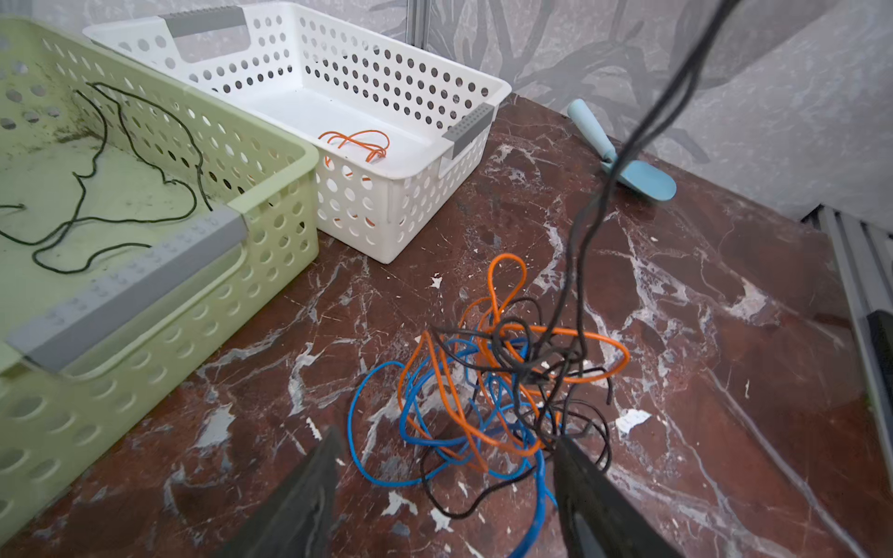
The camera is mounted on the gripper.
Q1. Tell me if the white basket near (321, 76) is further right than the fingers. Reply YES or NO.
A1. NO.

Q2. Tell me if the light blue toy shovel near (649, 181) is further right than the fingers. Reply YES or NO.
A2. YES.

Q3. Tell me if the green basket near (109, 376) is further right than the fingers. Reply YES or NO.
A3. NO.

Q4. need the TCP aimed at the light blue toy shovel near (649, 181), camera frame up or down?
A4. Up.

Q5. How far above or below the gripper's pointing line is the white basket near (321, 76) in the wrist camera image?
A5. 122 millimetres up.

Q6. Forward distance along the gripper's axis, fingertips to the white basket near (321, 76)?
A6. 403 millimetres.

